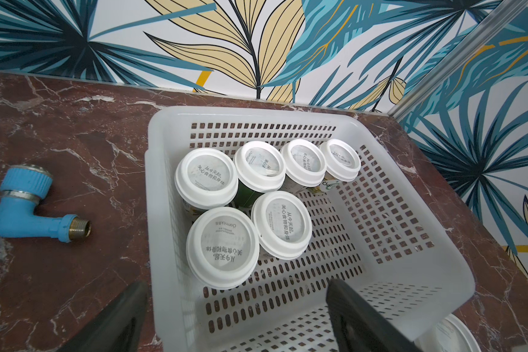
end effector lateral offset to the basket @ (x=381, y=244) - 9 inches to the right
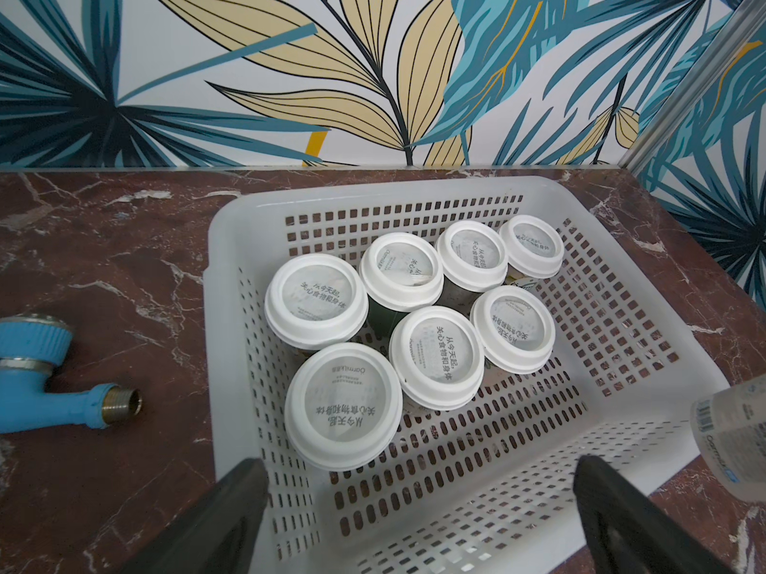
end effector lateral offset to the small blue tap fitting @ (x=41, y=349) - 10 inches to the left
